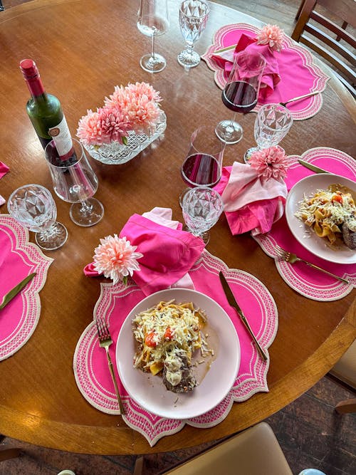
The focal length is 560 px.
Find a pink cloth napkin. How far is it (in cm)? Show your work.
Location: (159, 251)
Endpoints: (128, 221), (192, 282)
Size in the image = sqrt((192 - 128)^2 + (282 - 221)^2) = 88 px
Physical size ≈ 18.8 cm
Distance = focal length * physical size / size in the image = 560 * 18.8 / 88 = 119.6 cm
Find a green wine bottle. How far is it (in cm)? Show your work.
Location: (46, 114)
Endpoints: (23, 59), (67, 164)
Size in the image = sqrt((67 - 23)^2 + (164 - 59)^2) = 114 px
Physical size ≈ 24.1 cm
Distance = focal length * physical size / size in the image = 560 * 24.1 / 114 = 118.4 cm
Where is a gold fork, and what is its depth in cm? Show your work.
Location: (105, 345)
Endpoints: (100, 318), (122, 414)
Size in the image = sqrt((122 - 100)^2 + (414 - 318)^2) = 98 px
Physical size ≈ 19.9 cm
Distance = focal length * physical size / size in the image = 560 * 19.9 / 98 = 113.7 cm
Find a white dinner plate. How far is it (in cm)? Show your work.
Location: (154, 384)
Endpoints: (142, 405), (226, 312)
Size in the image = sqrt((226 - 142)^2 + (405 - 312)^2) = 125 px
Physical size ≈ 24.3 cm
Distance = focal length * physical size / size in the image = 560 * 24.3 / 125 = 108.9 cm
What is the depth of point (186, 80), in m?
1.477
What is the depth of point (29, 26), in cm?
153.1
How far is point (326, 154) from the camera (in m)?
1.394
